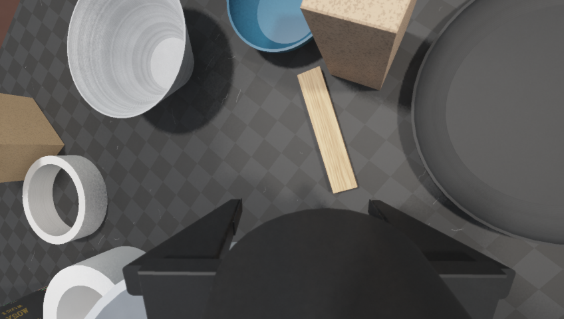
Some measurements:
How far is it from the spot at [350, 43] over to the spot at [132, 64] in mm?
214
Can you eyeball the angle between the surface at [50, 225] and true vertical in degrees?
0
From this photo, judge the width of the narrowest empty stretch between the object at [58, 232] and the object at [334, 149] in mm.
234
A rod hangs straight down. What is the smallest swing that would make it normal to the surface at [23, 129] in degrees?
90
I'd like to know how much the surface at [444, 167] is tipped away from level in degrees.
23
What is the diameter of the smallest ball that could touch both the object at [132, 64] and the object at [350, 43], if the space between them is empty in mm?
94
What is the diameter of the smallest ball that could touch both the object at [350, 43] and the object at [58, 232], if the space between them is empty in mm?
259
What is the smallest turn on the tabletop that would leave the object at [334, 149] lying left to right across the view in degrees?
73
